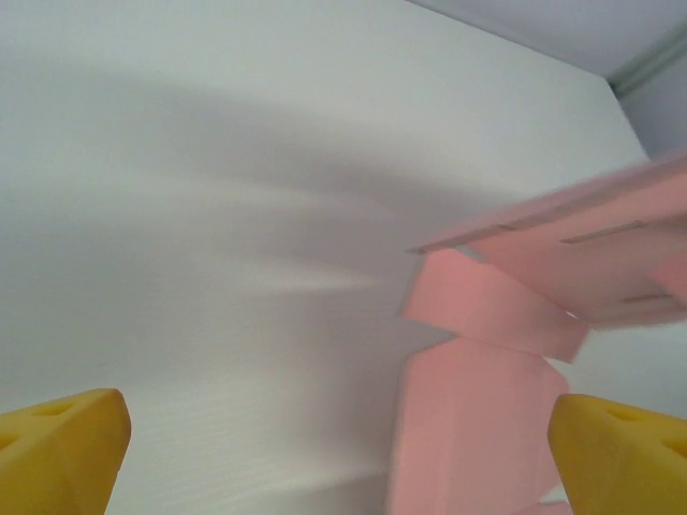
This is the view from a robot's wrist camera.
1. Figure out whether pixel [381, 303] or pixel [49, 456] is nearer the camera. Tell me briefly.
The closer one is pixel [49, 456].
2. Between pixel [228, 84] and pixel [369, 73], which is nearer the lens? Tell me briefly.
Pixel [228, 84], by the look of it.
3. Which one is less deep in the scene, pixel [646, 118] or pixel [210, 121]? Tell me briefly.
Pixel [210, 121] is closest.
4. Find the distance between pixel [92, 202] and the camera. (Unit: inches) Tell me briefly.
Around 9.2 inches.
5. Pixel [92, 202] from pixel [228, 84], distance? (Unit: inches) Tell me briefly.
About 5.6 inches, straight-line.
